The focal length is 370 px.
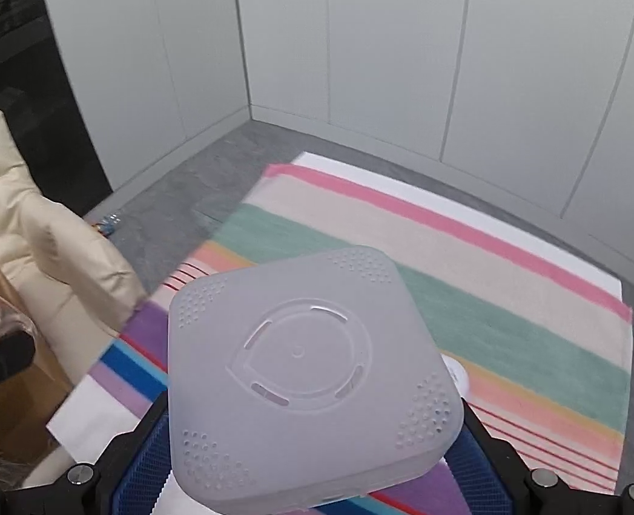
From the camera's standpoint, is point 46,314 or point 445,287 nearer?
point 445,287

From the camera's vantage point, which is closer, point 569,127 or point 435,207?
point 435,207

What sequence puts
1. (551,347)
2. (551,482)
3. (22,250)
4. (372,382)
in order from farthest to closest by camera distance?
(22,250) → (551,347) → (372,382) → (551,482)

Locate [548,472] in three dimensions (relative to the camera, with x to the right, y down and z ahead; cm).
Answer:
(5.6, 4.9, 6.5)

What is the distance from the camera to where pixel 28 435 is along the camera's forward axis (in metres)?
0.28

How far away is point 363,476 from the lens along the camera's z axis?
84 mm

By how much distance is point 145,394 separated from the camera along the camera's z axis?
1.066ft

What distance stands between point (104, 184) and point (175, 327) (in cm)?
129.5

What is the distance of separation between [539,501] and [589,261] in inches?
53.92

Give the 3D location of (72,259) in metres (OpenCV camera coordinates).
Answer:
(-0.298, -0.006, 0.386)

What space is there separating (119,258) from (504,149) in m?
1.13

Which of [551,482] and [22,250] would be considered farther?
[22,250]

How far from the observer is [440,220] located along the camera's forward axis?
0.49 metres

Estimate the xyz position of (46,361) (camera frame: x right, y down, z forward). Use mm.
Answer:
(-306, 109, 328)

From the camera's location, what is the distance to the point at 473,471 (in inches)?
3.13

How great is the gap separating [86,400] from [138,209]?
1.07 m

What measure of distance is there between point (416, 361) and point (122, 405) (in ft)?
1.08

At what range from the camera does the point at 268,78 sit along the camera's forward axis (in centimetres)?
145.1

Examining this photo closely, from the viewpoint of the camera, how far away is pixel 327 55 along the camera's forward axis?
1.22 meters

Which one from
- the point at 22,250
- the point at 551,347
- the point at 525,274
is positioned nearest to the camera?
the point at 551,347

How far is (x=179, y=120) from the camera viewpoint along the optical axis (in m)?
1.33

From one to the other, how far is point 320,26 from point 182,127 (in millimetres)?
657

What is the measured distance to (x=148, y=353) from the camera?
1.165ft
